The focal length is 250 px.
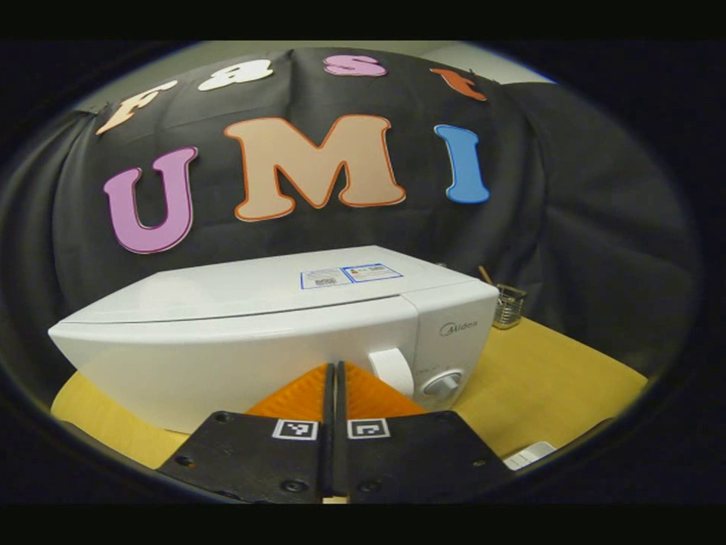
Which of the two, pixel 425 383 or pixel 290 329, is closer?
pixel 290 329

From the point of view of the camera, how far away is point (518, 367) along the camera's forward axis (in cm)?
33.9

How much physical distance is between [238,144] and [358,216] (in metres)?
0.320

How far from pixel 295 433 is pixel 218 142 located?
560mm

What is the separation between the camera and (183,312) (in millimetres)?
143

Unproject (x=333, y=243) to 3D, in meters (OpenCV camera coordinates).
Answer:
(-0.063, -0.071, 0.508)

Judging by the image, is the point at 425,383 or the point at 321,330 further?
the point at 425,383

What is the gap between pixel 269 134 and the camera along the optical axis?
1.318 ft

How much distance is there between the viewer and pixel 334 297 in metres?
0.168

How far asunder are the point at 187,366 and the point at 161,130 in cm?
59.0

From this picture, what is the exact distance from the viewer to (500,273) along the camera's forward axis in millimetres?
603

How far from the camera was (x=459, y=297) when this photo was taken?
0.523 feet

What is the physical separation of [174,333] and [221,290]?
0.091 m

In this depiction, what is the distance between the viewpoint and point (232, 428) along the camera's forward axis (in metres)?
0.060

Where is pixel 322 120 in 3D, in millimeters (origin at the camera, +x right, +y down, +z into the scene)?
(-76, -381, 428)

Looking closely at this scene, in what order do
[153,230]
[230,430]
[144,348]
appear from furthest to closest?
[153,230]
[144,348]
[230,430]

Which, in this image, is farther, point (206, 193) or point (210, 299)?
point (206, 193)

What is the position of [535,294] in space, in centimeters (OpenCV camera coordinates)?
(50.7, 6.8, 57.0)

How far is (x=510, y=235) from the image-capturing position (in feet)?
1.905

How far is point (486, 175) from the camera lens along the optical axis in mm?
554

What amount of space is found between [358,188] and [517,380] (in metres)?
0.525

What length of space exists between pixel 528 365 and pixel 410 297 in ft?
1.221

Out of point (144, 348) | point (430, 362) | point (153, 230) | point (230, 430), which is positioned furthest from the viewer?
point (153, 230)
